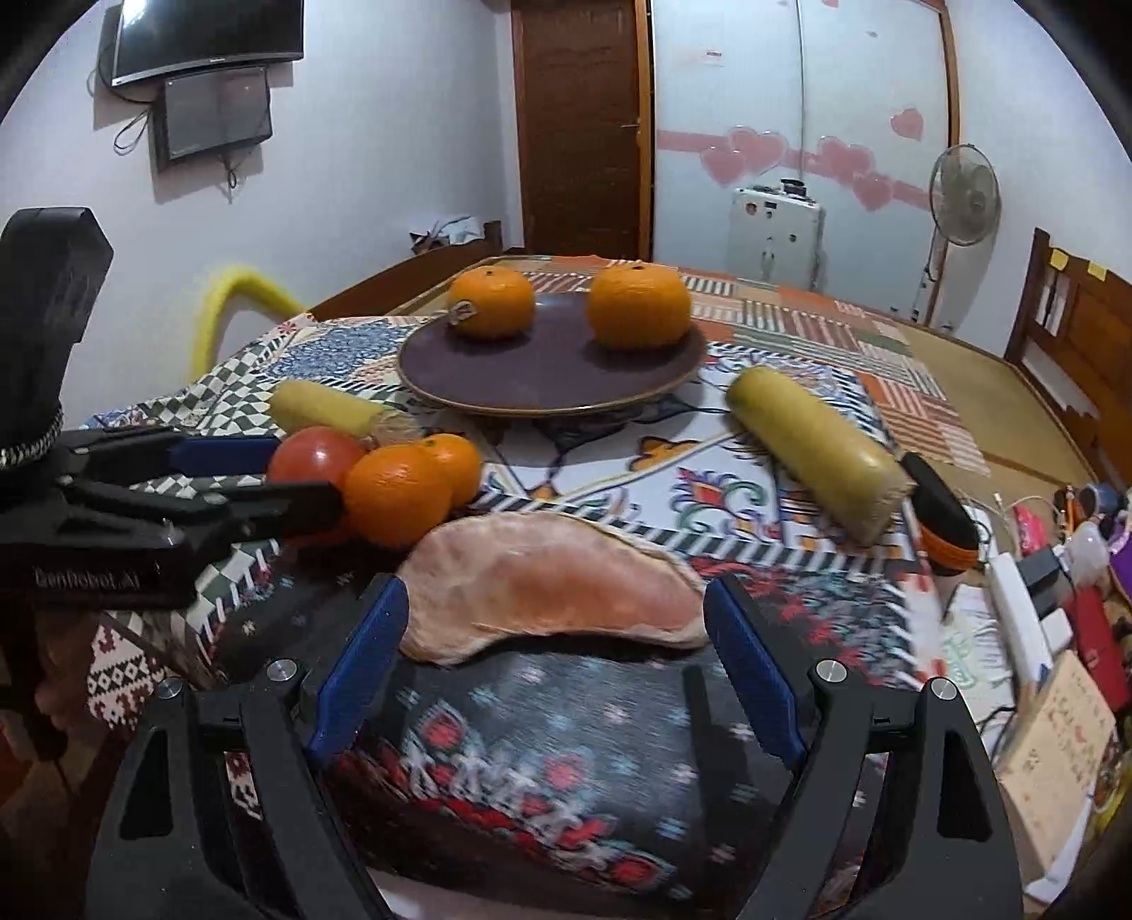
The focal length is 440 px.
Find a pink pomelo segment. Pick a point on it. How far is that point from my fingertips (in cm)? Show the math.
Where the fingertips would meet: at (556, 590), depth ≈ 12.9 cm
Pink pomelo segment: at (551, 584), depth ≈ 13.0 cm
Forward = object depth - fingertip depth = 13.0 - 12.9 = 0.1 cm
Right of the fingertips ≈ -0.2 cm
Down from the fingertips ≈ -0.2 cm
Total distance = √(forward² + right² + down²) = √(0.1² + (-0.2)² + (-0.2)²) = 0.3 cm
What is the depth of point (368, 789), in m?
0.093
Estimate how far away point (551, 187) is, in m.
2.395
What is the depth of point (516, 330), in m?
0.293
